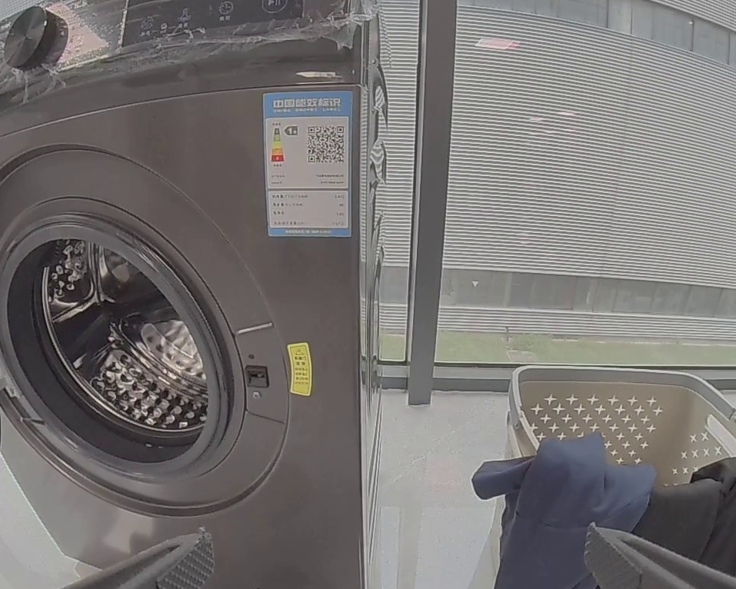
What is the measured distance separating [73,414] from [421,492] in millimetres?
672

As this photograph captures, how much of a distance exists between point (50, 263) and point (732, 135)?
65.72 inches

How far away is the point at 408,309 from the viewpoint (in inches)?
42.32

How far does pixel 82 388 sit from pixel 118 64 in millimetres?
440

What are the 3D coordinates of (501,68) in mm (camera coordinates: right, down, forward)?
(337, -599, 945)

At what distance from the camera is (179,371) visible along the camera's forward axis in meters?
0.68

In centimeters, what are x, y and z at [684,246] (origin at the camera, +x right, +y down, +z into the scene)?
(100.7, -17.8, 105.9)

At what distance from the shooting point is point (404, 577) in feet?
1.95

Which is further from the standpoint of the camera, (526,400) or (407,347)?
(407,347)

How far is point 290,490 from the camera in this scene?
412 millimetres

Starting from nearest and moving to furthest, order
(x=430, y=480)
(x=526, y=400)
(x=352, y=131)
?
1. (x=352, y=131)
2. (x=526, y=400)
3. (x=430, y=480)

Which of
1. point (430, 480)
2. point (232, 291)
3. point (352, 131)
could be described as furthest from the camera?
point (430, 480)

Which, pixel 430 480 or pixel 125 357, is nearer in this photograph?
pixel 125 357

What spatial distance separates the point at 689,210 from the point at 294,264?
1290 millimetres

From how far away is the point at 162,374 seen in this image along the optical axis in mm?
676

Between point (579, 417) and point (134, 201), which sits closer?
point (134, 201)

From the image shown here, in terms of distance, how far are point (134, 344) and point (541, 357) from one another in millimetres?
1141

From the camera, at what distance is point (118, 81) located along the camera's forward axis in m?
0.28

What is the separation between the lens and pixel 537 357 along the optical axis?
3.992ft

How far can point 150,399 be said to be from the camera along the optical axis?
62.6 centimetres

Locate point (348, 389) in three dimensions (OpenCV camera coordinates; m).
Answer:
(-0.019, 0.087, 0.361)

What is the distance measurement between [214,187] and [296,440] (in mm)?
251

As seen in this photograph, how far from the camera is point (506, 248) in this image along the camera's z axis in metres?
1.11
